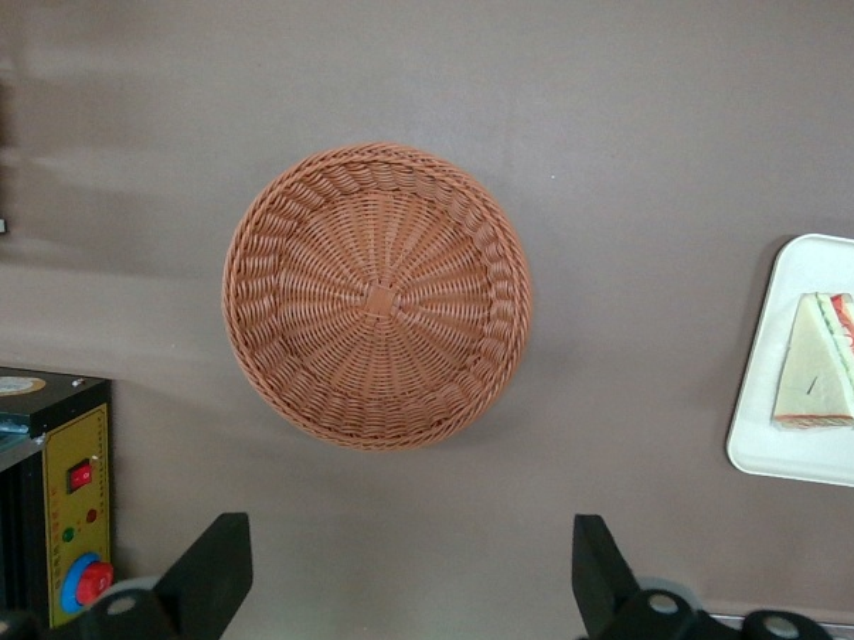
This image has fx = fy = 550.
How far forward must the end effector still travel before its fingertips draw even with the empty basket at (378, 295)? Report lengths in cm. -> 40.8
Which way, and how far, should the hand shift sideways to be centered on the empty basket at (378, 295)? Report lengths in cm. Positive means right. -> -6.5
I want to point straight at the empty basket at (378, 295). In my camera view, up or down? -> up
